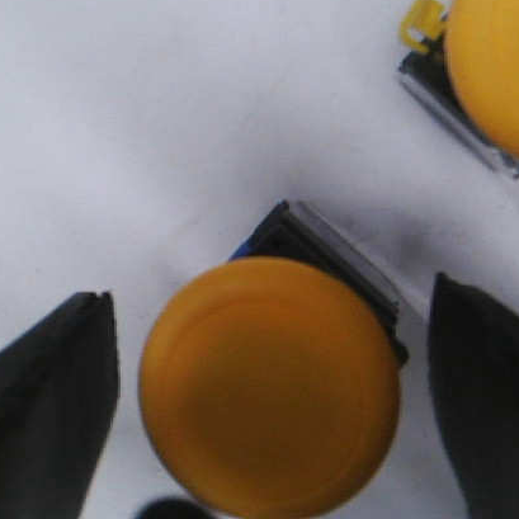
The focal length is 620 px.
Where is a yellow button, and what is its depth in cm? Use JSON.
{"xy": [270, 367], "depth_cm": 8.7}
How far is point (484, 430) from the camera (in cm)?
9.9
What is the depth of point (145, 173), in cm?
16.7
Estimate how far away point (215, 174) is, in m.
0.16
